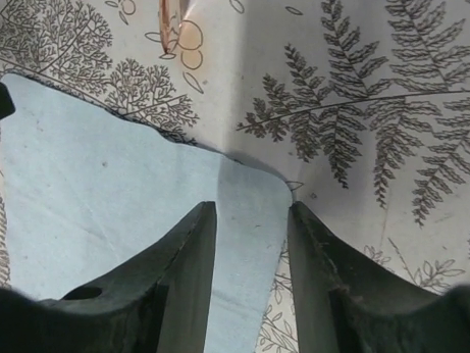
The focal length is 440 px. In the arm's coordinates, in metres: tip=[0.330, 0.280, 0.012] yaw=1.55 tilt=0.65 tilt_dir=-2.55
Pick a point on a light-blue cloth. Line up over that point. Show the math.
Light-blue cloth: pixel (106, 184)
Spot straight below the gripper: (259, 198)
Error right in the image ≈ -0.069 m
Error up in the image ≈ -0.006 m (as if seen from straight overhead; perspective puts the point's pixel above the landing spot)
Image right, in the arm's axes = (cos(yaw), sin(yaw)) = (cos(1.55), sin(1.55)) = (0.021, 1.000)
Image up, in the arm's axes = (-sin(yaw), cos(yaw)) = (-1.000, 0.021)
Move = error right * image right + error up * image up = -0.069 * (0.021, 1.000) + (-0.006) * (-1.000, 0.021) = (0.005, -0.069) m
New position = tip + move = (0.330, 0.280) + (0.005, -0.069) = (0.335, 0.211) m
Distance to move = sqrt(0.005^2 + (-0.069)^2) = 0.069 m
Lined up before the move (within 0.02 m)? 0.069 >= 0.02, so no
